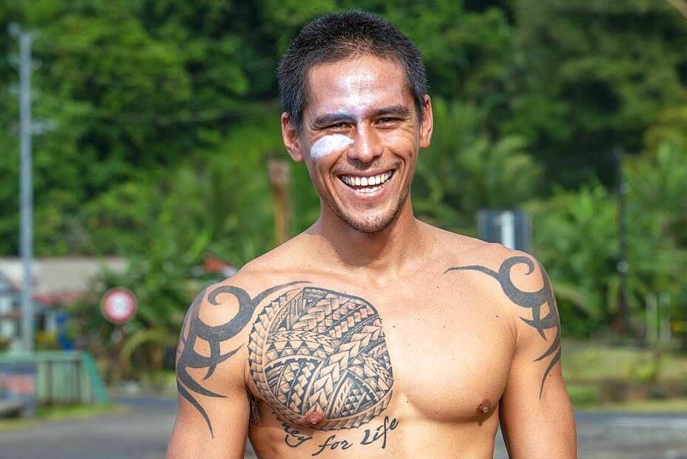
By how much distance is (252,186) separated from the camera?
51267 mm

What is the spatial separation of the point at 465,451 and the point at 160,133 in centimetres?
5803

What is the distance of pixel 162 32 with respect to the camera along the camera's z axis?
60.7 m

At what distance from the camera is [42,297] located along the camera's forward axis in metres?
42.3

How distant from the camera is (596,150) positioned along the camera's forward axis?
54.7 m

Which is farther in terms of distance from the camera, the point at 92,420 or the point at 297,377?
the point at 92,420

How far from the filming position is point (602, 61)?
50.0m

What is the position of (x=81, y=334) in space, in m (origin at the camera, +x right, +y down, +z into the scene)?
(-6.95, 2.78, 36.03)

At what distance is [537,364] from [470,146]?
45592 millimetres

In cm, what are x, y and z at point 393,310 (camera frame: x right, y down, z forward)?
(14, 23, 379)

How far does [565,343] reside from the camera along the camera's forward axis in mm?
37497

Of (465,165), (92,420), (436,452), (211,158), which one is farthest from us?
(211,158)

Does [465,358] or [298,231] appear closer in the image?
[465,358]

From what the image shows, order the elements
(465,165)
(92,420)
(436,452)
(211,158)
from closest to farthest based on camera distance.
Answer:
(436,452), (92,420), (465,165), (211,158)

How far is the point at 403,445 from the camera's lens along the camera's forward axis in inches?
141

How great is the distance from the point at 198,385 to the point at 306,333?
0.33 meters

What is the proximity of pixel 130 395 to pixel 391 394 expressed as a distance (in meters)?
28.8

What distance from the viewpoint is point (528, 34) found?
53493 mm

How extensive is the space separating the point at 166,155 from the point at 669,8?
77.8ft

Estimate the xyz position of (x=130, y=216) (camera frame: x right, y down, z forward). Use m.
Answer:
(-8.62, -0.52, 54.95)

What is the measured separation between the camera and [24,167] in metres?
33.8

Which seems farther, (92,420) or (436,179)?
(436,179)

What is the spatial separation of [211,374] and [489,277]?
85 cm
